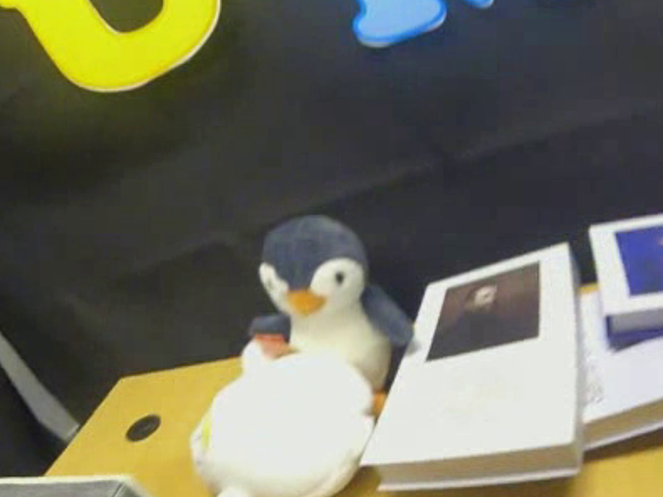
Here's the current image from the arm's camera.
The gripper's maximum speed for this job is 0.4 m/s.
Q1. If I'm looking through this camera, how far away is the white plush toy at column 279, row 437 (cm)? Roughly is fine.
A1. 41 cm or so.

Q2. What's the as-the-crow-flies distance from the plush penguin at column 324, row 303 to the white plush toy at column 279, row 437 (cm)? Roughly is fine.
A2. My estimate is 14 cm.

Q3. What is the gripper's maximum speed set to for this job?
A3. The maximum speed is set to 0.4 m/s.

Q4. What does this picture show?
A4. A plush penguin and a rounded white object sit on a light wooden surface beside some thick white books or boxes, with a dark backdrop behind them.

Q5. distance from camera to the plush penguin at column 324, row 303 (cm)? Roughly is fine.
A5. 48 cm.

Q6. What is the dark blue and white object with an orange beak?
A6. It is a plush penguin.

